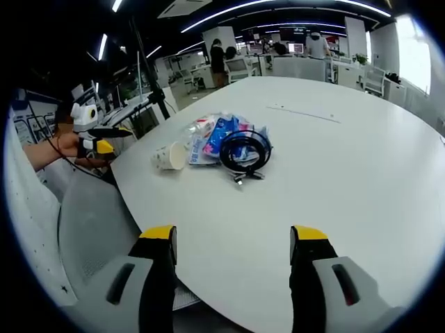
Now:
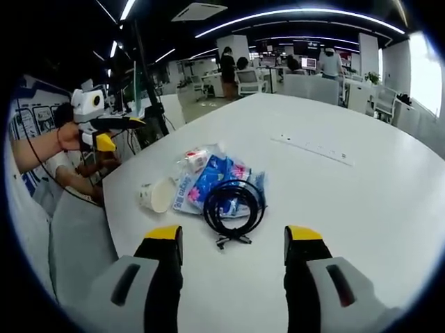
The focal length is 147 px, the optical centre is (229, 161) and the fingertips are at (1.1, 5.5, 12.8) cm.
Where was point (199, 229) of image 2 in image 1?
[216, 175]
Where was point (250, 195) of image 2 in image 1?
[257, 142]
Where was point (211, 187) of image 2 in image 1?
[223, 139]
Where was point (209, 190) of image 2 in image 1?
[221, 142]
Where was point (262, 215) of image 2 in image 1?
[269, 155]
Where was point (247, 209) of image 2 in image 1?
[255, 153]
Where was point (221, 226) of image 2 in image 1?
[236, 165]
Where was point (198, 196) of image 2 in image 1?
[212, 150]
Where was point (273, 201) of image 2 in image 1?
[277, 147]
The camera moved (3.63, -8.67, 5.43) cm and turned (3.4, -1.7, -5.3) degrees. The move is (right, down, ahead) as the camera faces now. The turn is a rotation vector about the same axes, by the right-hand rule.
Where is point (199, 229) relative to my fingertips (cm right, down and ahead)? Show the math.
In image 1: (216, 175)
Lens distortion: too large to triangulate
Depth ≈ 26.3 cm
Right of the camera ≈ -5.9 cm
Down from the camera ≈ 13.5 cm
Offset = (right, down, depth) − fingertips = (-5.9, 13.5, 26.3) − (1.1, 5.5, 12.8) = (-7.0, 8.0, 13.5) cm
Would closing now pinch that exact spot? no
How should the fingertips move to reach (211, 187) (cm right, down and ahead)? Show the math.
In image 1: (223, 139)
Lens distortion: small
Without the rotation = (223, 139) rotated by (-3.4, 1.7, 5.3) degrees = (229, 148)
Shift in y = 148 − 187 = -39 px
Pixels from centre = 148 − 161 = -13 px
Depth = (focal length × move down − pixels from centre × move ahead) ÷ shift = (147 × (-8.67) − (-13) × 5.43) ÷ (-39) = (-1274.49 − (-70.59)) ÷ (-39) = -1203.9 ÷ (-39) = 30.9 cm
Right of the camera = (x − centre x) × depth ÷ focal length = (211 − 229) × 30.9 ÷ 147 = -3.8 cm
Down from the camera = (y − centre y) × depth ÷ focal length = (187 − 161) × 30.9 ÷ 147 = 5.5 cm
Offset = (right, down, depth) − fingertips = (-3.8, 5.5, 30.9) − (1.1, 5.5, 12.8) = (-4.9, 0.0, 18.1) cm
Would closing now pinch that exact spot? no
